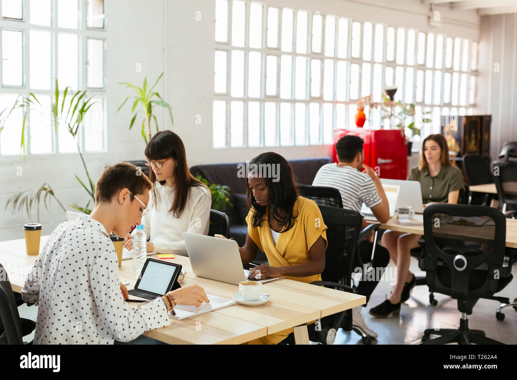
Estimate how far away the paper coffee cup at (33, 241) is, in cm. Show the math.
Edge pixels: (32, 223), (32, 255)
Real size: about 17.2 cm
Size in the image = 255 - 223 = 32 px
Focal length: about 570 px
Depth = focal length * real size / size in the image = 570 * 17.2 / 32 = 306.4 cm
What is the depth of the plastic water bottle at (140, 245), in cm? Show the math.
Edge pixels: (139, 224), (140, 272)
Real size: about 24.3 cm
Size in the image = sqrt((140 - 139)^2 + (272 - 224)^2) = 48 px
Depth = focal length * real size / size in the image = 570 * 24.3 / 48 = 288.6 cm
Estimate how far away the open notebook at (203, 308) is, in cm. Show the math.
Edge pixels: (170, 317), (232, 300)
Real size: about 24.2 cm
Size in the image = sqrt((232 - 170)^2 + (317 - 300)^2) = 64 px
Depth = focal length * real size / size in the image = 570 * 24.2 / 64 = 215.5 cm
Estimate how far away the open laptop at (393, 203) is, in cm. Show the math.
Edge pixels: (360, 208), (397, 208)
Real size: about 28.9 cm
Size in the image = 397 - 360 = 37 px
Depth = focal length * real size / size in the image = 570 * 28.9 / 37 = 445.2 cm
